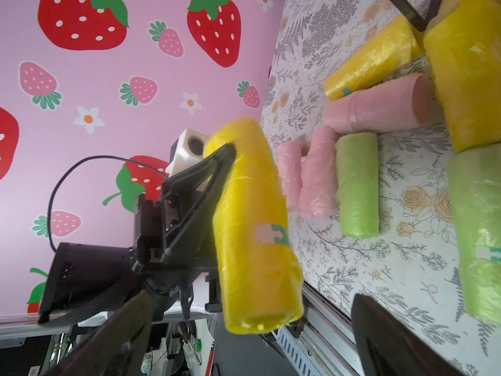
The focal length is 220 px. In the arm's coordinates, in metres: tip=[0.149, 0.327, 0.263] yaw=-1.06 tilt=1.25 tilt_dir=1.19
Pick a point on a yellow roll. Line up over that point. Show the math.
Yellow roll: pixel (260, 273)
Going straight down, the gripper lands at: (265, 310)
Offset right in the picture ≈ -0.004 m
Offset up in the picture ≈ 0.016 m
Picture right, in the arm's axes = (cos(yaw), sin(yaw)) = (cos(-1.06), sin(-1.06)) = (0.489, -0.872)
Picture up, in the arm's axes = (-sin(yaw), cos(yaw)) = (0.872, 0.489)
Move = offset right * picture right + offset up * picture up = -0.004 * (0.489, -0.872) + 0.016 * (0.872, 0.489) = (0.012, 0.011) m
Goal = tip + move = (0.149, 0.327) + (0.012, 0.011) = (0.161, 0.338) m
Distance to move = sqrt(0.012^2 + 0.011^2) = 0.016 m
Lined up before the move (within 0.02 m)? 0.016 < 0.02, so yes
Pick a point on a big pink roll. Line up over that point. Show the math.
Big pink roll: pixel (394, 106)
Going straight down, the gripper lands at: (265, 310)
Offset right in the picture ≈ -0.012 m (as if seen from straight overhead; perspective puts the point's pixel right of the landing spot)
Offset up in the picture ≈ 0.199 m
Picture right, in the arm's axes = (cos(yaw), sin(yaw)) = (cos(-1.06), sin(-1.06)) = (0.489, -0.872)
Picture up, in the arm's axes = (-sin(yaw), cos(yaw)) = (0.872, 0.489)
Move = offset right * picture right + offset up * picture up = -0.012 * (0.489, -0.872) + 0.199 * (0.872, 0.489) = (0.168, 0.108) m
Goal = tip + move = (0.149, 0.327) + (0.168, 0.108) = (0.317, 0.435) m
Distance to move = sqrt(0.168^2 + 0.108^2) = 0.200 m
Lined up before the move (within 0.02 m)? 0.200 >= 0.02, so no
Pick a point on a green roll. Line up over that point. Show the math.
Green roll: pixel (356, 146)
Going straight down, the gripper lands at: (265, 310)
Offset right in the picture ≈ -0.070 m (as if seen from straight overhead; perspective puts the point's pixel right of the landing spot)
Offset up in the picture ≈ 0.178 m
Picture right, in the arm's axes = (cos(yaw), sin(yaw)) = (cos(-1.06), sin(-1.06)) = (0.489, -0.872)
Picture up, in the arm's axes = (-sin(yaw), cos(yaw)) = (0.872, 0.489)
Move = offset right * picture right + offset up * picture up = -0.070 * (0.489, -0.872) + 0.178 * (0.872, 0.489) = (0.121, 0.148) m
Goal = tip + move = (0.149, 0.327) + (0.121, 0.148) = (0.270, 0.475) m
Distance to move = sqrt(0.121^2 + 0.148^2) = 0.191 m
Lined up before the move (within 0.02 m)? 0.191 >= 0.02, so no
